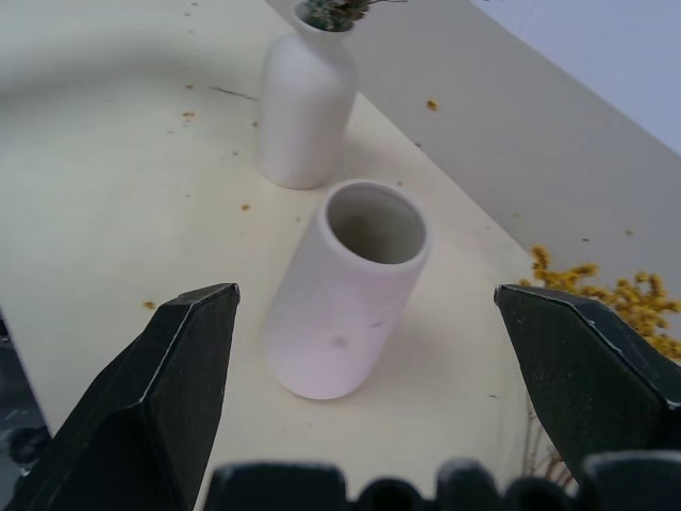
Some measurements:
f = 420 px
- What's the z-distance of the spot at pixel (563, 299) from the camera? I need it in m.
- Roughly 0.081 m.
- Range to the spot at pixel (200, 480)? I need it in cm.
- Around 7.3 cm.
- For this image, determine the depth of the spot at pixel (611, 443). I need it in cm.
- It's about 6.6 cm away.
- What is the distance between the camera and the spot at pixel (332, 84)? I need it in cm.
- It's about 31.0 cm away.
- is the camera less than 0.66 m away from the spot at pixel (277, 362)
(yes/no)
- Yes
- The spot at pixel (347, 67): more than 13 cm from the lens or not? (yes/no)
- Yes
